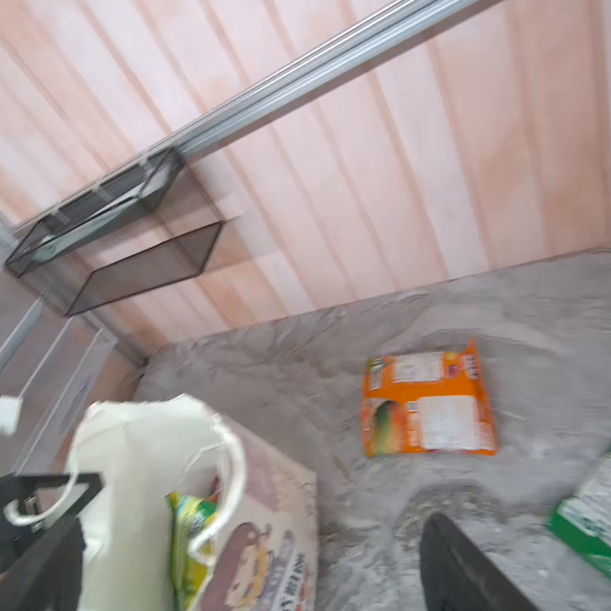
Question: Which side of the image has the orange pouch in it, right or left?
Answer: right

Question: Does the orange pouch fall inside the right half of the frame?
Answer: yes

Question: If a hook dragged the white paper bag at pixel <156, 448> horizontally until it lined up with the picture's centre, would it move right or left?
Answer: right

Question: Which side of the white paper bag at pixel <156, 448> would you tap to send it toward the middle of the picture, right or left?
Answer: left

